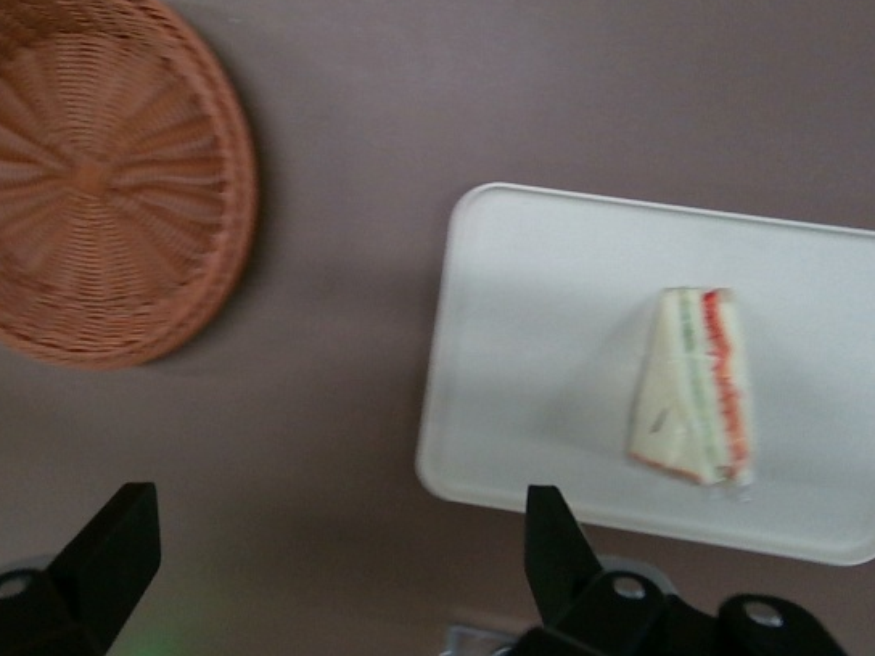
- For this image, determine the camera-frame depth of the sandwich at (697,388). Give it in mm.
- 425 millimeters, roughly.
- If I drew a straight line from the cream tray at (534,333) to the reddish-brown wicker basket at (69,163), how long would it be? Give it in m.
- Just about 0.392 meters.
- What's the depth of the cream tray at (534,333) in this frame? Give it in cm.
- 49.0 centimeters or so.
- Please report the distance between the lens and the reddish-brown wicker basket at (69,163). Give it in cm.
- 49.3 centimeters, roughly.
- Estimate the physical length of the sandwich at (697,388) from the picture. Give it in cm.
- Roughly 13.8 centimeters at its longest.
